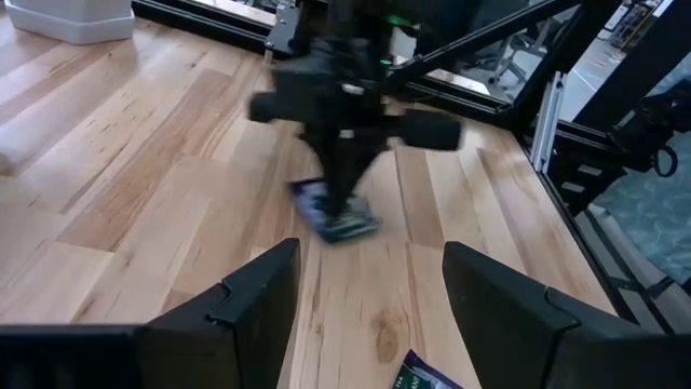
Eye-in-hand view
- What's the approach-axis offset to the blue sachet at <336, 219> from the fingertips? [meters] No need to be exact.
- approximately 0.20m
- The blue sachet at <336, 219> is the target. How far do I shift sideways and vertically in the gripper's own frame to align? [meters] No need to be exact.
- left 0.02m; down 0.07m
